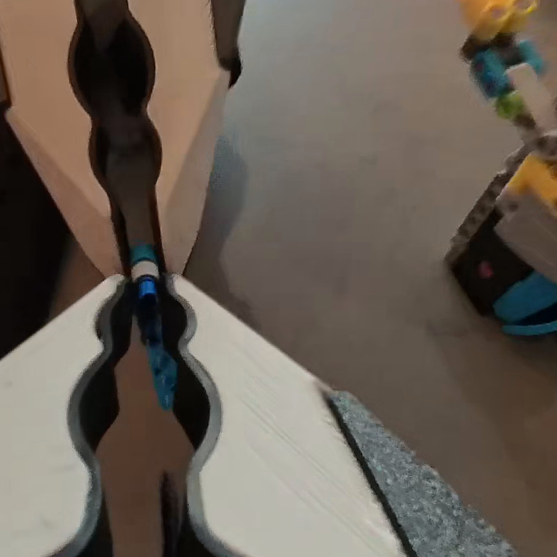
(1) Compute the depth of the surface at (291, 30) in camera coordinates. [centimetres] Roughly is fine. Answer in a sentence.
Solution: From where the picture was taken, the surface at (291, 30) is about 34 cm away.
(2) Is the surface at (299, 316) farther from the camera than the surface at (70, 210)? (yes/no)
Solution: yes
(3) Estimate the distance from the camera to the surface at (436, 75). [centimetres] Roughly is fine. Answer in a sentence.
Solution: The camera sees the surface at (436, 75) at a depth of 33 cm.
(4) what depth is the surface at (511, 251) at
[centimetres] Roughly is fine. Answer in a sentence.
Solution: The surface at (511, 251) is at a depth of 24 cm.
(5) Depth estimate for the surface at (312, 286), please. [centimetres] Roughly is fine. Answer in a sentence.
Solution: By my estimate, the surface at (312, 286) is 26 cm from the camera.
